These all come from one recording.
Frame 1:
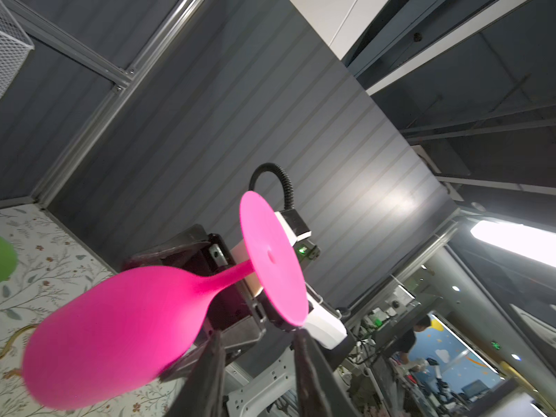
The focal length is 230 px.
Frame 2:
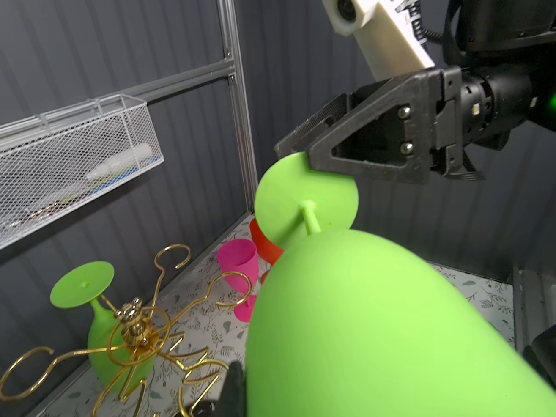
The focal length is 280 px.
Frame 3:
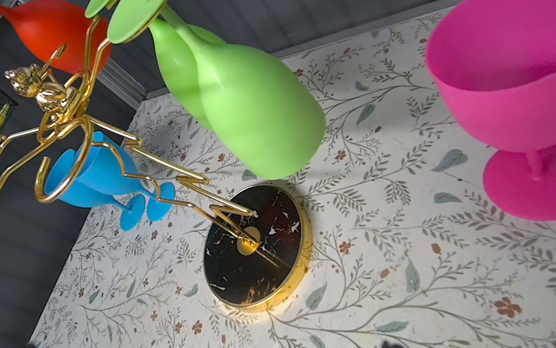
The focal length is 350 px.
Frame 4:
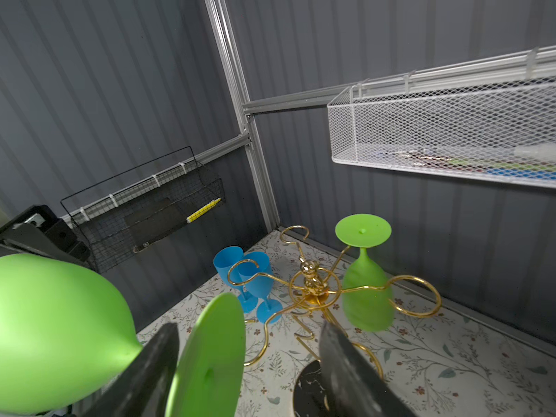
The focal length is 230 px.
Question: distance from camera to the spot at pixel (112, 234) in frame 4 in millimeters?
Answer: Approx. 600 millimeters

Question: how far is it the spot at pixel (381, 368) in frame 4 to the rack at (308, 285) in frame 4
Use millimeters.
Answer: Approx. 324 millimeters

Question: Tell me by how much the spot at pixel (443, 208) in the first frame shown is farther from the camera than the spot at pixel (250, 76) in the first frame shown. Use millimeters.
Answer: Approx. 124 millimeters

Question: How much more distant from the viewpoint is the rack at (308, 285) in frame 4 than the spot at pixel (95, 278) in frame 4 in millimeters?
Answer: Approx. 167 millimeters

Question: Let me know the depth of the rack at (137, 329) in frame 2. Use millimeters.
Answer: Approx. 276 millimeters

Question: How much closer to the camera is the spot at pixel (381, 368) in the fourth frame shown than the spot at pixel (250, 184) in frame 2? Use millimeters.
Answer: 515 millimeters

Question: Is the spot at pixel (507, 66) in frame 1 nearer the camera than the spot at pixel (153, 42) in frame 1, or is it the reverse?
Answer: The spot at pixel (153, 42) in frame 1

